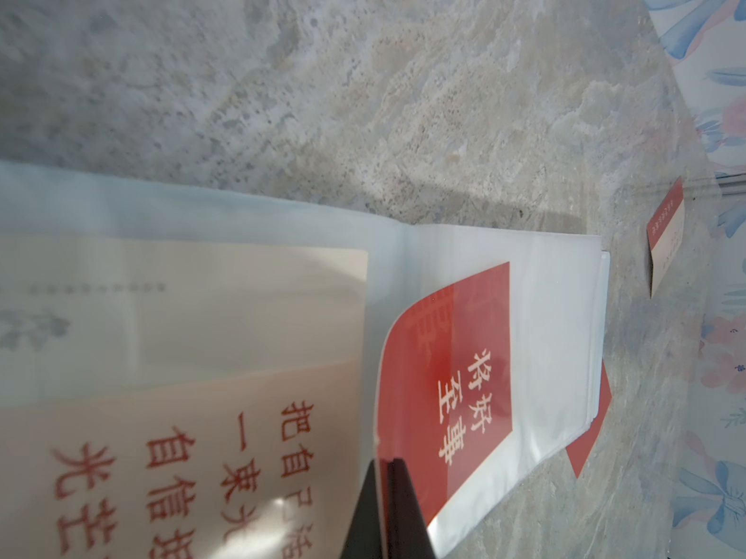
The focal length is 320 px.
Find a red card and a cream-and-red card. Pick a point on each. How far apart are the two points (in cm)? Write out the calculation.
Red card: pixel (443, 422), depth ≈ 13.8 cm
Cream-and-red card: pixel (665, 226), depth ≈ 39.0 cm
Gap across the image ≈ 34.1 cm
Depth gap = 39.0 - 13.8 = 25.2 cm
Distance = sqrt(gap across the image^2 + depth gap^2) = sqrt(34.1^2 + 25.2^2) = 42.4 cm
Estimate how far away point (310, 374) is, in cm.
9.8
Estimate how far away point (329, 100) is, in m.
0.12
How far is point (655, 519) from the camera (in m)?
0.52
